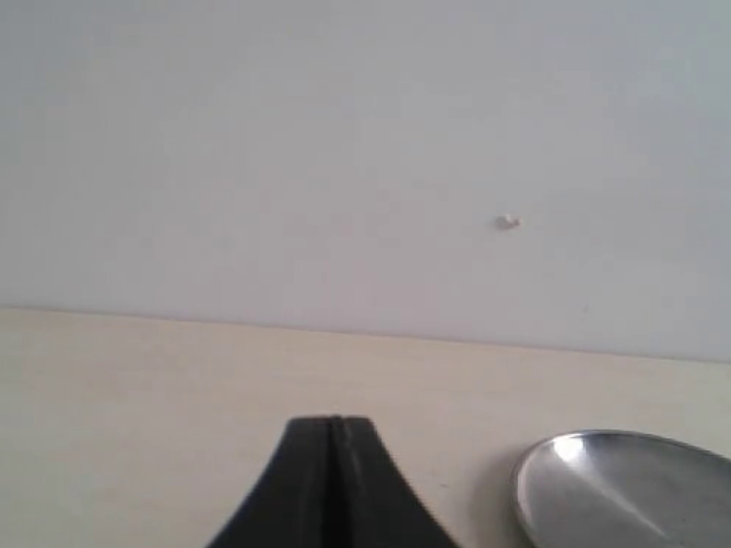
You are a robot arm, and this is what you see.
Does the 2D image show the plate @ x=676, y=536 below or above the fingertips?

below

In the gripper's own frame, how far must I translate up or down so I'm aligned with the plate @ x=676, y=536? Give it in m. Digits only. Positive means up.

-0.245

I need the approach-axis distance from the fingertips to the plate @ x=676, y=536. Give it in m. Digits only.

0.276

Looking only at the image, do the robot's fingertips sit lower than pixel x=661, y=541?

no

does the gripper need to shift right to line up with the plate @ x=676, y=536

yes

